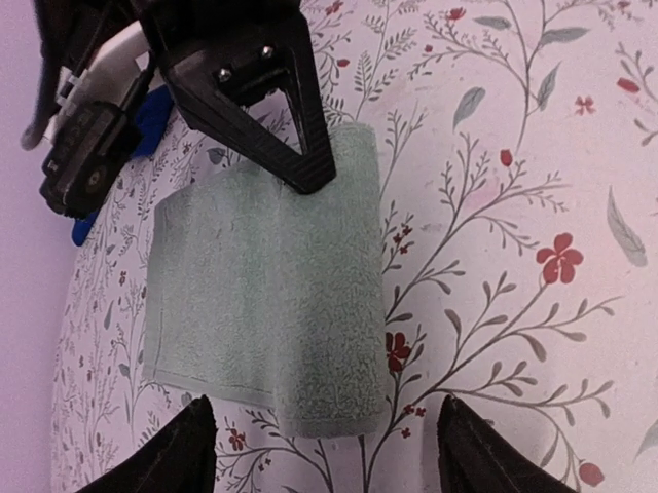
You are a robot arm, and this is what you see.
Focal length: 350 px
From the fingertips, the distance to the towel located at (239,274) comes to 0.107 metres.
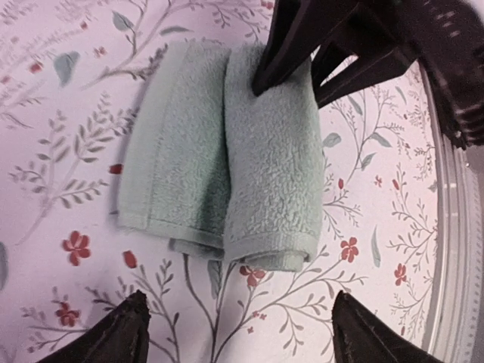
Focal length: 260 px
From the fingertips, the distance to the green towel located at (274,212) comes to 0.041 metres.
